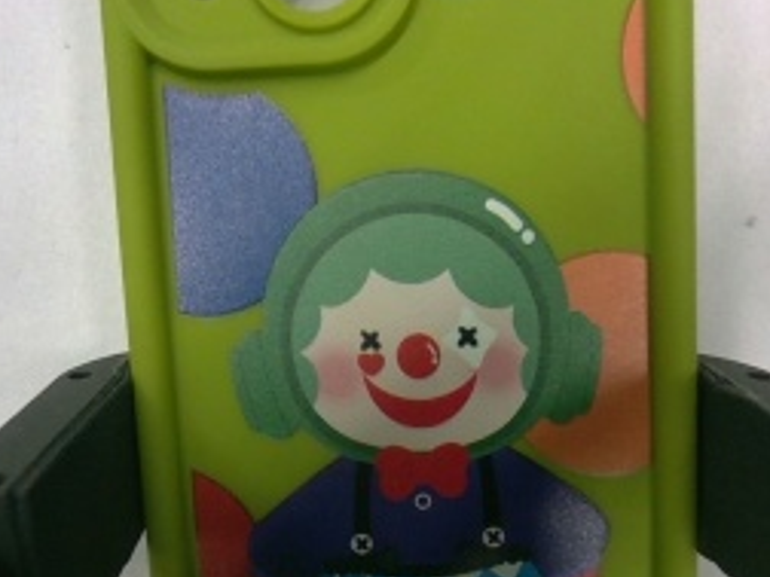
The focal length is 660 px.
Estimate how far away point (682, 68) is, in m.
0.076
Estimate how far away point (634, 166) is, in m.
0.079
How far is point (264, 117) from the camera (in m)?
0.078
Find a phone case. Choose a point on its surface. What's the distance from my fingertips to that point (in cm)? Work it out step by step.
Where the fingertips would meet: at (414, 380), depth ≈ 11.2 cm
Phone case: at (401, 138), depth ≈ 7.8 cm
Ahead = object depth - fingertip depth = 7.8 - 11.2 = -3.4 cm
Right of the fingertips ≈ -0.5 cm
Down from the fingertips ≈ -3.1 cm
Total distance = sqrt(ahead^2 + right^2 + down^2) = sqrt((-3.4)^2 + (-0.5)^2 + (-3.1)^2) = 4.6 cm
